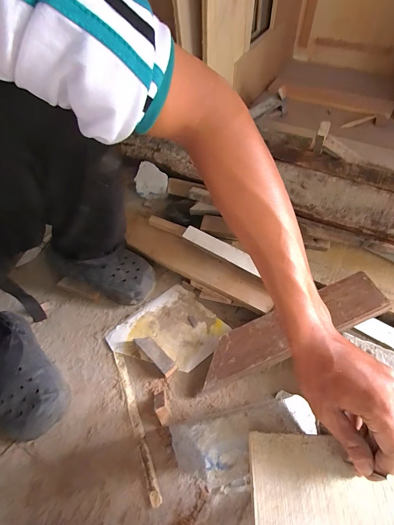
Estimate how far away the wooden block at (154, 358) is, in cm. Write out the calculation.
Edge pixels: (136, 338), (171, 375)
Physical size ≈ 10.2 cm
Apparent size = sqrt((171 - 136)^2 + (375 - 338)^2) = 51 px
Focal length ≈ 280 px
Depth = focal length * physical size / apparent size = 280 * 10.2 / 51 = 56.0 cm
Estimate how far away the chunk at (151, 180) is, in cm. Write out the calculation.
Edge pixels: (148, 161), (148, 199)
Physical size ≈ 11.1 cm
Apparent size = 199 - 161 = 38 px
Depth = focal length * physical size / apparent size = 280 * 11.1 / 38 = 81.8 cm
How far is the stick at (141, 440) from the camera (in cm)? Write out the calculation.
Edge pixels: (118, 354), (157, 507)
Physical size ≈ 28.4 cm
Apparent size = sqrt((157 - 118)^2 + (507 - 354)^2) = 158 px
Depth = focal length * physical size / apparent size = 280 * 28.4 / 158 = 50.3 cm
